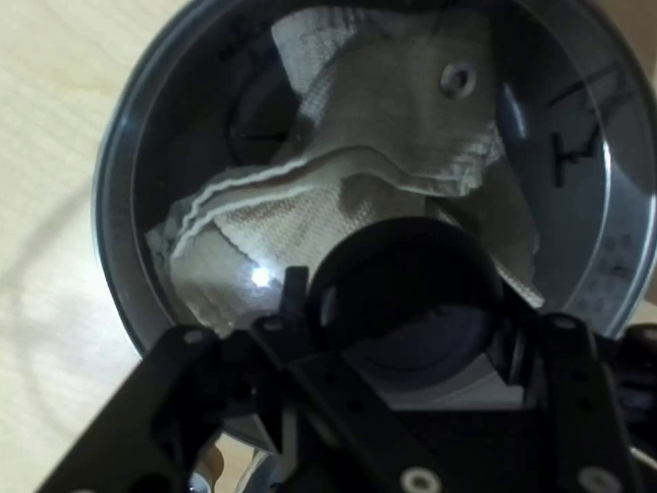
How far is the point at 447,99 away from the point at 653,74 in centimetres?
13.9

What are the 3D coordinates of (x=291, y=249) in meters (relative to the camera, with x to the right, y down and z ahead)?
(-0.016, 0.001, 0.210)

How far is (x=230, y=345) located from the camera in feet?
0.40

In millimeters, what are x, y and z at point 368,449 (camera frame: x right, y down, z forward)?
(6, 30, 75)

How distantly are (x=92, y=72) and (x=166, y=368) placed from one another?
0.20 m

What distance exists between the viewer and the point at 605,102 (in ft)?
0.63

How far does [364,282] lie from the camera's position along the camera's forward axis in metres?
0.13

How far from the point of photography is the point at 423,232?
13.0cm

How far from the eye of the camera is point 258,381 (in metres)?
0.12

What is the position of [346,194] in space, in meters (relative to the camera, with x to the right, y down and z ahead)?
(0.007, -0.021, 0.203)

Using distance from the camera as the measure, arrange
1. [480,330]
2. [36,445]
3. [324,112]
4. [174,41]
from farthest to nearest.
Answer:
[36,445]
[324,112]
[174,41]
[480,330]

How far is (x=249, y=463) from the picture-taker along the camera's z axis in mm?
338

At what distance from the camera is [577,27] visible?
18.1 cm

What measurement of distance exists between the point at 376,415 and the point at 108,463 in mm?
44

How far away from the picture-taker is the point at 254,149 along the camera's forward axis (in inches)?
9.85

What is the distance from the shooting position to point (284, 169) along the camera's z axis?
0.20 metres

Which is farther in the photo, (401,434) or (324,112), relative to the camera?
(324,112)

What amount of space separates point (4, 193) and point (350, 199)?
198 millimetres

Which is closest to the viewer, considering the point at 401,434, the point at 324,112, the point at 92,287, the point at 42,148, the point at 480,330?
the point at 401,434

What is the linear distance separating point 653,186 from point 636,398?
0.316 ft

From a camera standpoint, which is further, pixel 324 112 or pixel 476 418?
pixel 324 112

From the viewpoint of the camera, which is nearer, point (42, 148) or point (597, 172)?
point (597, 172)

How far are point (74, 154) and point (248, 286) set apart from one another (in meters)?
0.13
